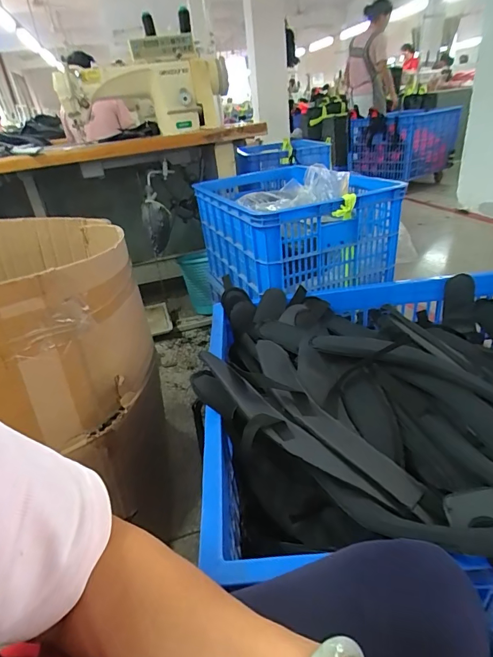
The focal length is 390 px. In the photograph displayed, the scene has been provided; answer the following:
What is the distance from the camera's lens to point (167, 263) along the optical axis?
1727 mm

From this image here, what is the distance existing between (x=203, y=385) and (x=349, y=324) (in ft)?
1.333

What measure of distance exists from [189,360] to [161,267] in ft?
1.672

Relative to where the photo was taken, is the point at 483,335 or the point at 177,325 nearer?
the point at 483,335

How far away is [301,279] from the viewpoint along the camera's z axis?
97.7 cm

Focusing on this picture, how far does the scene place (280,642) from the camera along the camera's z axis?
0.784 ft

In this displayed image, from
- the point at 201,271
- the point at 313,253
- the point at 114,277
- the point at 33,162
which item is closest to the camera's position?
the point at 114,277

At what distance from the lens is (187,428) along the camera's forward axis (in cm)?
118.5

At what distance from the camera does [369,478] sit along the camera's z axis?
53.7 cm

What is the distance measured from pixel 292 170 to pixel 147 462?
3.446 feet

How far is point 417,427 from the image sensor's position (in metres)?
0.622

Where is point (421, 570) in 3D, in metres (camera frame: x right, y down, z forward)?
(0.137, 0.189, 0.304)

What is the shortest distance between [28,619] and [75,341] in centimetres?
38.6

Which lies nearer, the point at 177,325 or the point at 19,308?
the point at 19,308

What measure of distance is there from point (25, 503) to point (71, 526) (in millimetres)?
41

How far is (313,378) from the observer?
71.8 centimetres

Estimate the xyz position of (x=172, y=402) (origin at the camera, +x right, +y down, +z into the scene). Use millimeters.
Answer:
(-244, 244, 1278)

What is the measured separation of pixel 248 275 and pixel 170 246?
0.929 metres

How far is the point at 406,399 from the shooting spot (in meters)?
0.650

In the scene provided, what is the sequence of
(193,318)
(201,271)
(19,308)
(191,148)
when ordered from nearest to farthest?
(19,308)
(191,148)
(201,271)
(193,318)

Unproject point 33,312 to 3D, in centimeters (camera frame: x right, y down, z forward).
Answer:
(-28.8, -2.2, 52.5)

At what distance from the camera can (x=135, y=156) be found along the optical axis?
4.410ft

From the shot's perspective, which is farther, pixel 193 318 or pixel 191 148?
pixel 193 318
